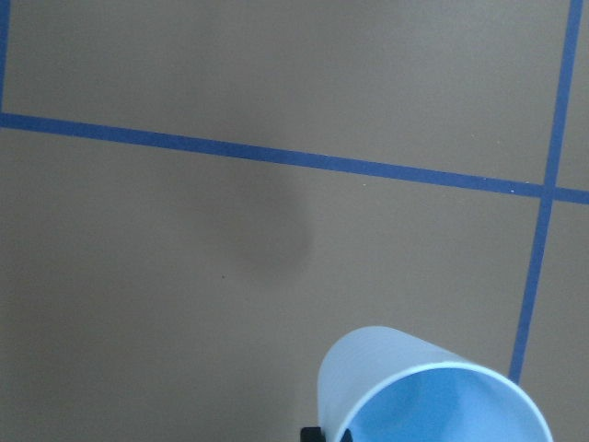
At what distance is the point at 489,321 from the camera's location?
13.01 inches

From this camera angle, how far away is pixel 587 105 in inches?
12.59

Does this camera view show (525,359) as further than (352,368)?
Yes

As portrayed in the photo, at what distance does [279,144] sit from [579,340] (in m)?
0.282

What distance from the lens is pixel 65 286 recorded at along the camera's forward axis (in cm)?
30.3

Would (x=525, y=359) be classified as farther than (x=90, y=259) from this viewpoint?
Yes

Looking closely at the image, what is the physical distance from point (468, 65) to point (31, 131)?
12.24 inches

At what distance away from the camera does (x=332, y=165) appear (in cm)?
31.0

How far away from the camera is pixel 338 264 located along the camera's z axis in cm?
31.7

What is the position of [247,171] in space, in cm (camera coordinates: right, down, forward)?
(-3.4, -3.6, 30.5)

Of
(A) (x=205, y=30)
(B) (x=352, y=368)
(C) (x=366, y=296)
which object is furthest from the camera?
(C) (x=366, y=296)

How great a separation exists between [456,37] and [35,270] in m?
0.343

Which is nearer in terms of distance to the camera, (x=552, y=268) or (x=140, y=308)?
(x=140, y=308)

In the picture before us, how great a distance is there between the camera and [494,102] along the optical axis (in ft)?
1.031

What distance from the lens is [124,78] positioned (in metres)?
0.292

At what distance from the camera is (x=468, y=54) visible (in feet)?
1.014

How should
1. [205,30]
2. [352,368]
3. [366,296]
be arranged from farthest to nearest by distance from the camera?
[366,296], [205,30], [352,368]

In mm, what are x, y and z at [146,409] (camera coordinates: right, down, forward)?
(-109, 138, 316)

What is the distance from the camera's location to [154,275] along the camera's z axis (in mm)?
307

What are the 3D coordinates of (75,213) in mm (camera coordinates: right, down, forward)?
(-153, -7, 298)

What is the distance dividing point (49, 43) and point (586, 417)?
19.45 inches

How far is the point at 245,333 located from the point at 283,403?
0.205 feet

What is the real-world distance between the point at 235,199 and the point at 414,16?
0.183 meters
